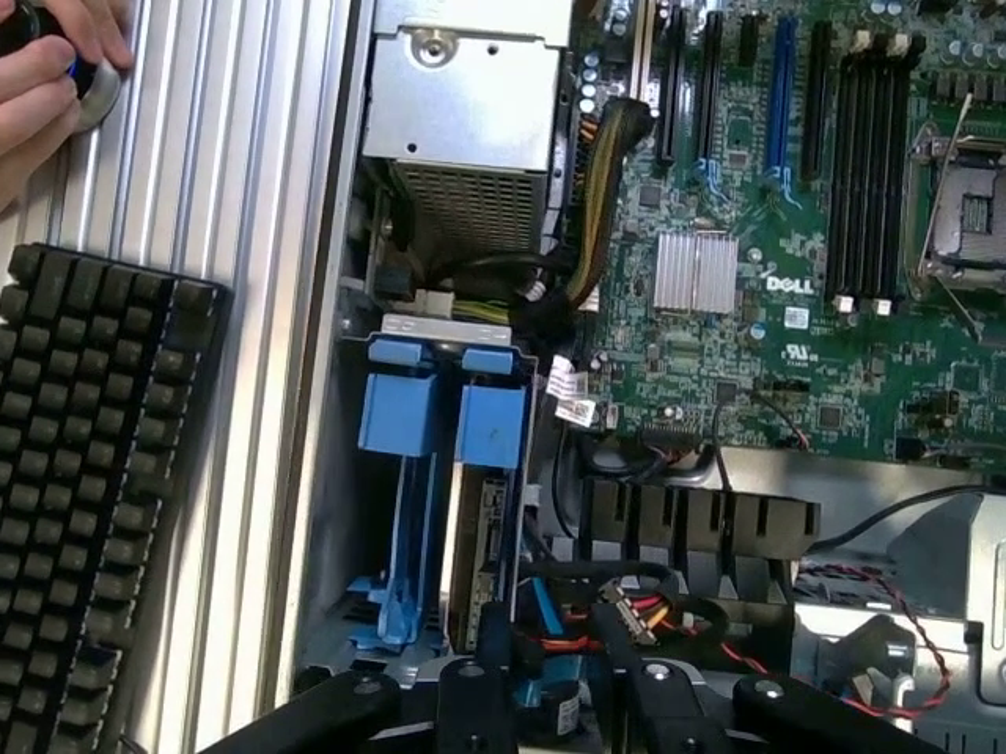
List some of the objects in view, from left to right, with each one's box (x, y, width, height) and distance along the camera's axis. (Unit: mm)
- black keyboard: [0, 245, 229, 509]; 338 mm
- silver heat sink: [363, 0, 209, 253]; 205 mm
- green motherboard: [578, 0, 428, 470]; 343 mm
- silver heat sink: [654, 232, 85, 82]; 336 mm

